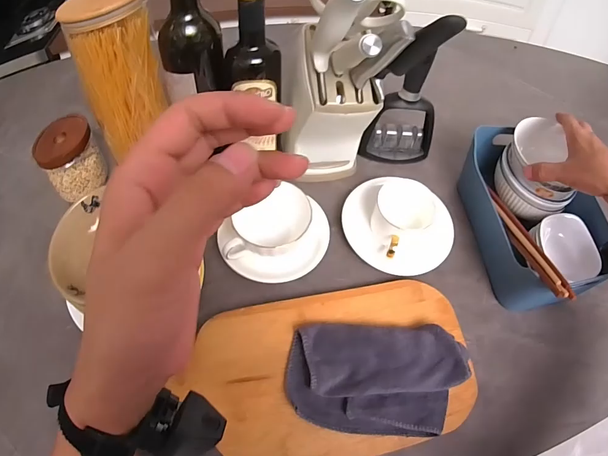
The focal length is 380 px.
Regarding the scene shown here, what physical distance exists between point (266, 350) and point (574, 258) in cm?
40.4

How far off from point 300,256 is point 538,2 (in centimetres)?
136.3

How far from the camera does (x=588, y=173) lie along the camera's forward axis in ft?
1.032

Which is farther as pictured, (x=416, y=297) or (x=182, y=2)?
(x=416, y=297)

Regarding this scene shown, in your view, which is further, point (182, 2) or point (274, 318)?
point (274, 318)

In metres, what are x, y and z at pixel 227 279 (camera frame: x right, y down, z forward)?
(-0.088, 0.059, 0.429)

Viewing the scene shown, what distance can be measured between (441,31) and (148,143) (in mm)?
228

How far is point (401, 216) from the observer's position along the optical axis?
43.5cm

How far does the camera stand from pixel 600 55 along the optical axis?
124.1cm

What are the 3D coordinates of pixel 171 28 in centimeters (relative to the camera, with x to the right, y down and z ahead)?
(-14.2, -20.7, 33.9)

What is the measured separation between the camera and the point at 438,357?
0.346 meters

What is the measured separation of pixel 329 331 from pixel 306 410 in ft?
0.277

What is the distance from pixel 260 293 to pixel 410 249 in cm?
17.9

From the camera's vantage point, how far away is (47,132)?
1.378ft

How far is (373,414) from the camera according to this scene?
1.089 feet

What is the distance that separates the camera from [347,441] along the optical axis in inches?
12.90

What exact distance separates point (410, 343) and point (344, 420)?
4.06 inches

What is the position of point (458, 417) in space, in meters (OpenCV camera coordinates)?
(0.161, 0.203, 0.344)

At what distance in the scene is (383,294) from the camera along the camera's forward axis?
416 mm

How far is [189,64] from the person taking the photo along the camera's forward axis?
37.3 cm
